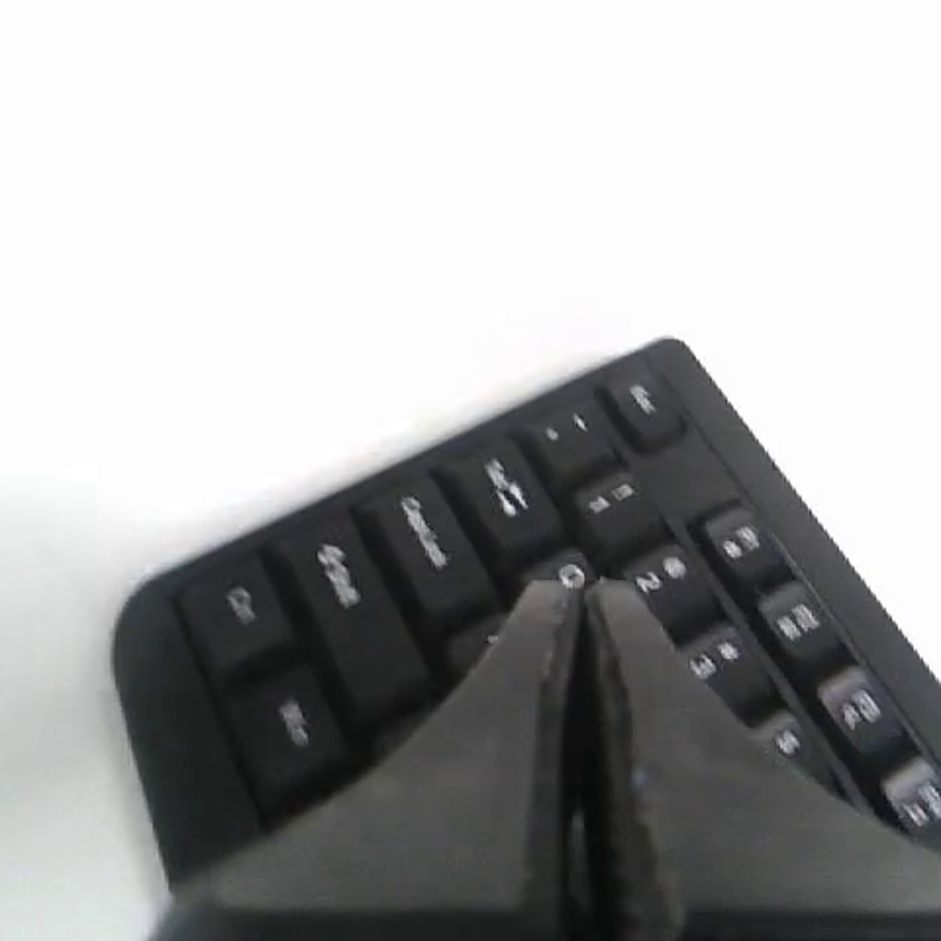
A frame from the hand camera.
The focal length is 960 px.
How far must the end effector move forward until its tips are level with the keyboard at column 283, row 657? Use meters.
0.06
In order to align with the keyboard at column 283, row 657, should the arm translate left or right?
left
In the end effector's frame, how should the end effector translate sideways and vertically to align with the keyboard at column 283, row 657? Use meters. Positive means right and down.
[-0.05, 0.03]
